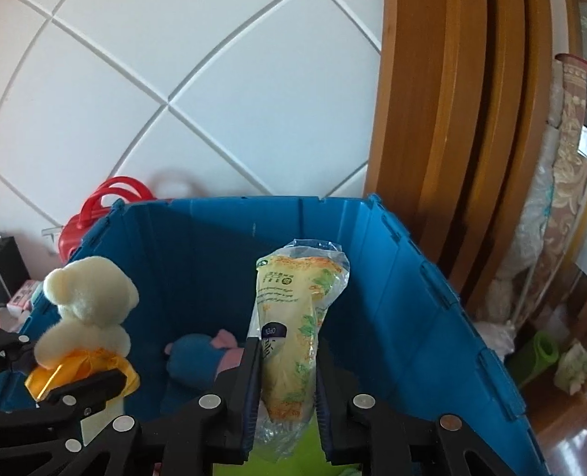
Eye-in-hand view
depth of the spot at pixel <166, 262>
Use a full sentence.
Looking through the camera, the spot at pixel <166, 262> is about 431 mm away.
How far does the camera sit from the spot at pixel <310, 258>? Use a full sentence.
The spot at pixel <310, 258> is at a depth of 113 mm.
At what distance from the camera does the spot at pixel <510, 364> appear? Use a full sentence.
Along the camera's viewing axis, the spot at pixel <510, 364> is 848 mm out.
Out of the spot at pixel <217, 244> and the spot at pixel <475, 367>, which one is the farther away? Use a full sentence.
Checking the spot at pixel <217, 244> against the spot at pixel <475, 367>, the farther from the camera turns out to be the spot at pixel <217, 244>.
